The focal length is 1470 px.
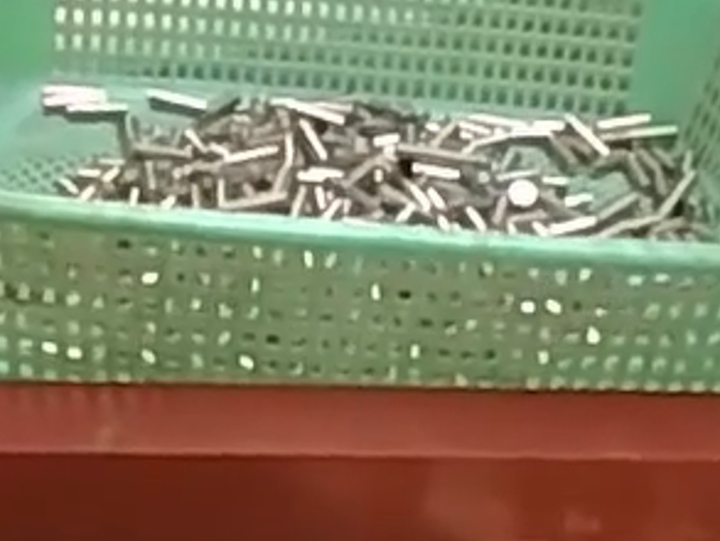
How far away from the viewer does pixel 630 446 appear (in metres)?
0.344

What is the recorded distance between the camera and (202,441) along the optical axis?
337 mm

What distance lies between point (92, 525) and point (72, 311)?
0.053 m

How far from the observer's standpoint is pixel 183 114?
51.8 centimetres

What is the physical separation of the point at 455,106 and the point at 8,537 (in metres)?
0.263

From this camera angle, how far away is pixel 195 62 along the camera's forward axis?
53.3 cm

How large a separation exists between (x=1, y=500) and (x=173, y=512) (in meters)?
0.039

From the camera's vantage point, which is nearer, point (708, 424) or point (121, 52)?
point (708, 424)

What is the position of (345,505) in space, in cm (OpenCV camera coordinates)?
(-0.3, 5.5, 34.6)

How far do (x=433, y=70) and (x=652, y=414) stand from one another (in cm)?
21.5

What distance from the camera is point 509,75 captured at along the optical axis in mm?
540

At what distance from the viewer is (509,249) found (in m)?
0.336

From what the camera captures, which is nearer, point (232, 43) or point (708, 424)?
point (708, 424)

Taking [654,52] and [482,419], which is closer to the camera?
[482,419]

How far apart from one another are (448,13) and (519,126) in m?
0.048

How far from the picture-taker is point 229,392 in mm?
351

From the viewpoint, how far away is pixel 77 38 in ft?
1.720

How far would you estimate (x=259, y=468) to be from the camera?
0.335 metres

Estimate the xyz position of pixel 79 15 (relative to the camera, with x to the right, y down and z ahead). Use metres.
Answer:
(-0.099, -0.090, 0.521)

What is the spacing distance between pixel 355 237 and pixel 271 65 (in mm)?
214

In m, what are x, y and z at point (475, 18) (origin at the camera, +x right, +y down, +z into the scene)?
(0.042, -0.091, 0.531)
